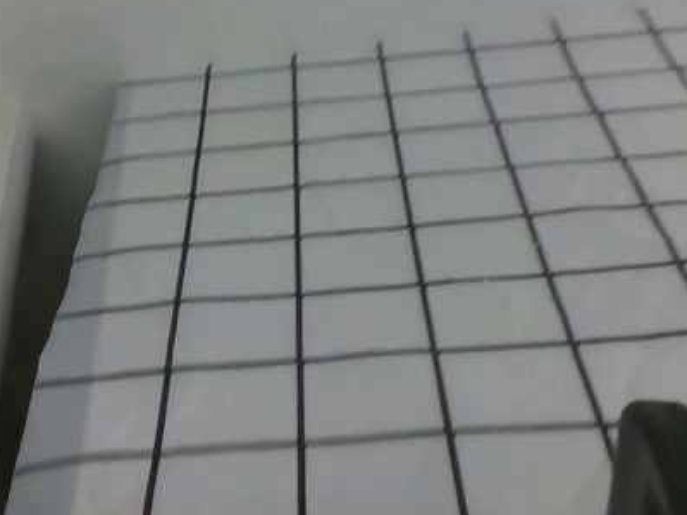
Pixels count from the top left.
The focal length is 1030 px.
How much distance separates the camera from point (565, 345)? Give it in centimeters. Estimated at 37.3 cm.
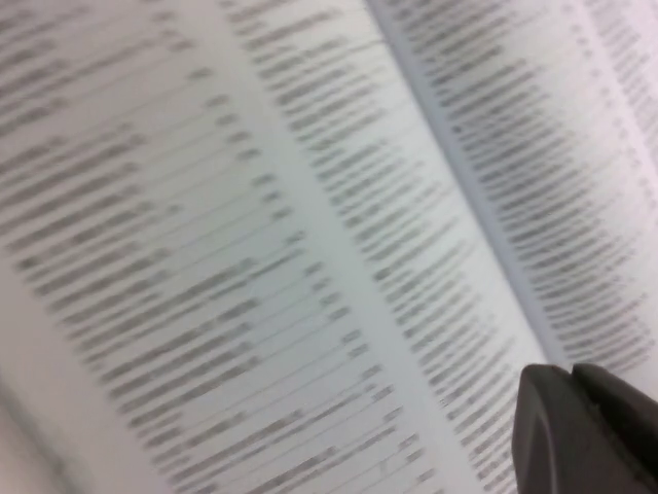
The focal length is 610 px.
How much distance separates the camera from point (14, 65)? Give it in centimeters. Estimated at 20.4 cm.
